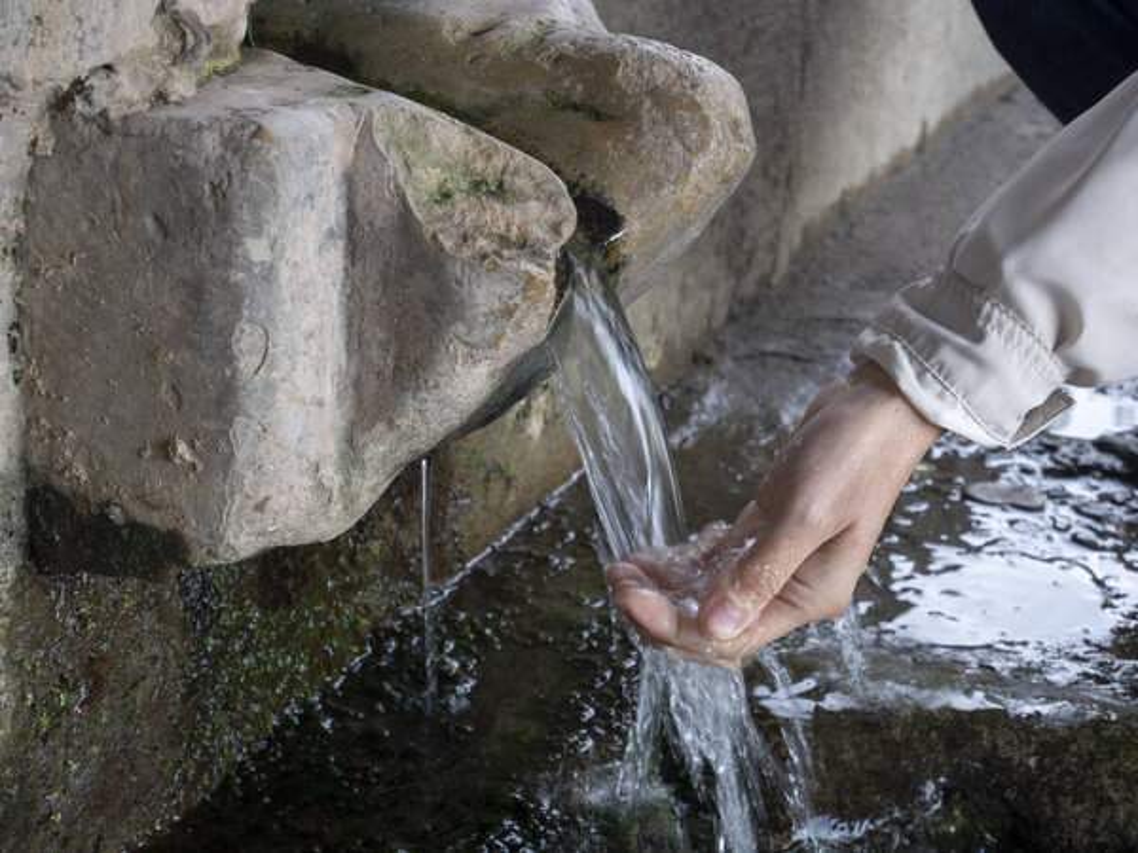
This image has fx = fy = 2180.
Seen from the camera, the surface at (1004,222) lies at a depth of 106.8 cm.
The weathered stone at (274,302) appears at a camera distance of 98.9 cm.
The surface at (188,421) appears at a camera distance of 101.2 cm.
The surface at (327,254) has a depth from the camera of 101.1 cm.
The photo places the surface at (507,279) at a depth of 102.5 cm.
